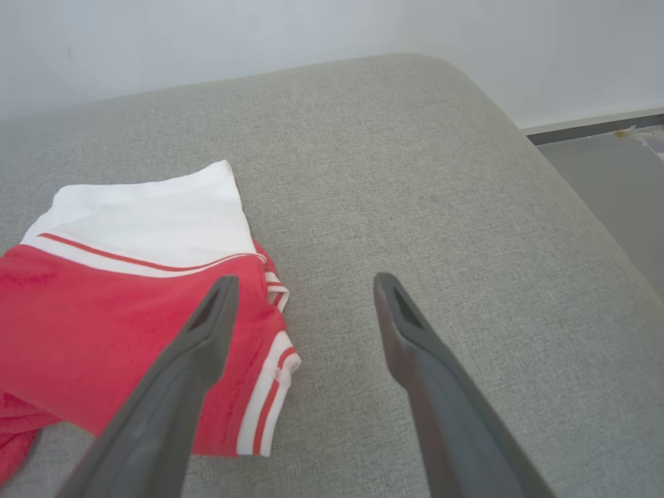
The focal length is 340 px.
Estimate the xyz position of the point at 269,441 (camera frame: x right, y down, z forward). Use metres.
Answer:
(-0.028, 0.086, 0.144)

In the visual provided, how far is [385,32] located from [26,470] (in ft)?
2.099

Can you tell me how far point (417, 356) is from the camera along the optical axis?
0.255 feet

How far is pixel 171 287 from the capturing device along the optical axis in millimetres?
182

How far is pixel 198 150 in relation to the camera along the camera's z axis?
0.972ft

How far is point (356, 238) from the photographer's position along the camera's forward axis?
0.815ft

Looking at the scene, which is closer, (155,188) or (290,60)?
(155,188)

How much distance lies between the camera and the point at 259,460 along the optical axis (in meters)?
0.172

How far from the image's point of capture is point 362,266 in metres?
0.236

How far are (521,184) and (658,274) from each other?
56.6 cm

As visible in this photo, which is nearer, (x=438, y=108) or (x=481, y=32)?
(x=438, y=108)

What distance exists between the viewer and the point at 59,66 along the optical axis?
45.6 centimetres

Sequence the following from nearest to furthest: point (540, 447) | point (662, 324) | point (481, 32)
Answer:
point (540, 447)
point (662, 324)
point (481, 32)

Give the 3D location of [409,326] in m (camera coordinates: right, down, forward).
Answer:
(0.020, 0.020, 0.086)

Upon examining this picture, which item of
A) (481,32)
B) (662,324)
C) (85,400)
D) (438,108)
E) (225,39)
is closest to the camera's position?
(85,400)

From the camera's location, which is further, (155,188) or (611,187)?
(611,187)

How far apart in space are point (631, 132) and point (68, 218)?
1199 mm

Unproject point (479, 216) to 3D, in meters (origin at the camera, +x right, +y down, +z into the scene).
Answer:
(0.114, -0.025, 0.270)

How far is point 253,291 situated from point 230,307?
0.061 m

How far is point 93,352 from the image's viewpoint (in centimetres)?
15.1

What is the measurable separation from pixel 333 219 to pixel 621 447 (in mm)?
228

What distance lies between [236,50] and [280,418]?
51.2 centimetres

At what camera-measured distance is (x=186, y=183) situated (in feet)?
0.871
